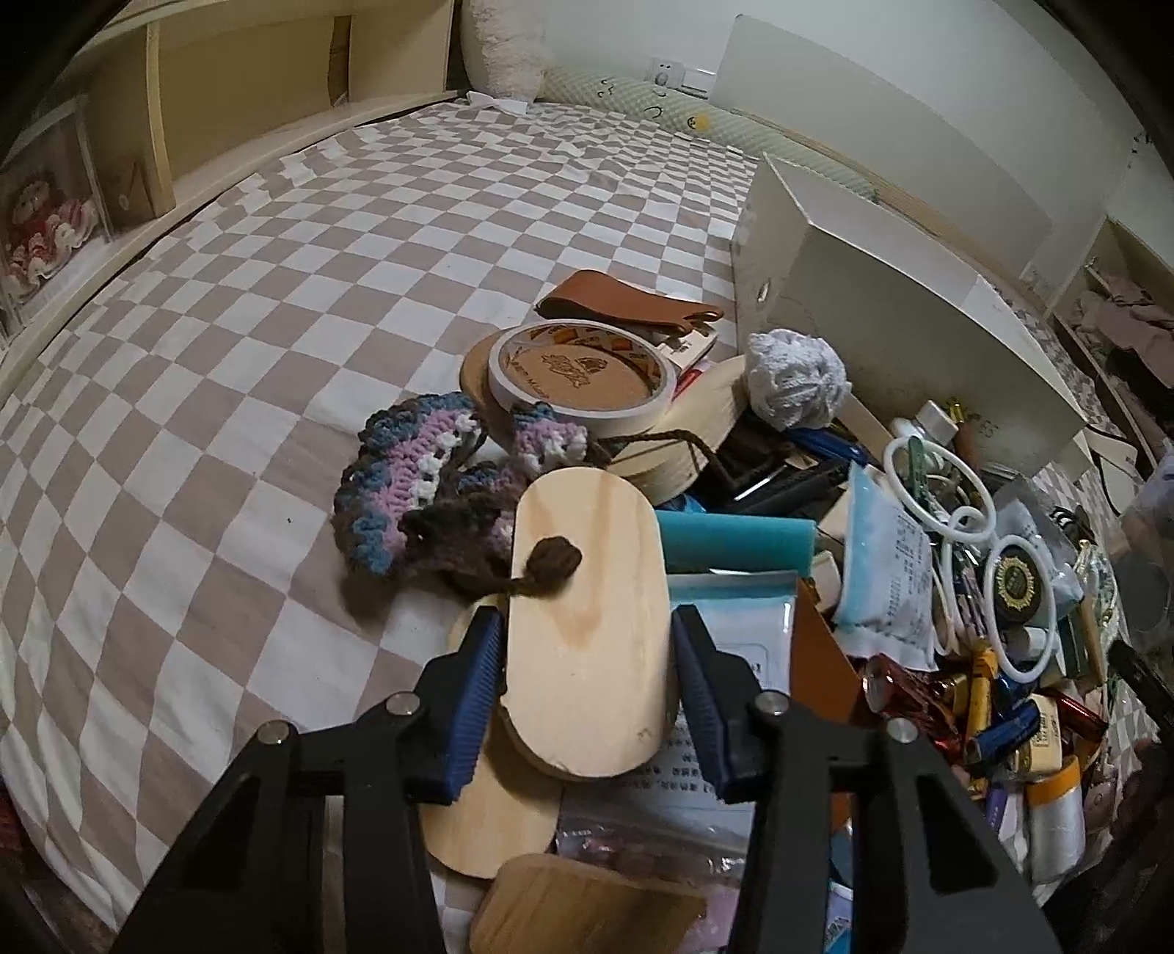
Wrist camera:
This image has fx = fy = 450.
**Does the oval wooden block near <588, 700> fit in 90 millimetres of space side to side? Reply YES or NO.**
YES

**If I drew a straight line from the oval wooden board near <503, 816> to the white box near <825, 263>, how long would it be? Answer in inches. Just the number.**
11.1

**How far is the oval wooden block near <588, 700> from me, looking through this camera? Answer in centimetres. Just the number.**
9.8

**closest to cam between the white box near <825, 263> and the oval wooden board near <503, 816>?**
oval wooden board

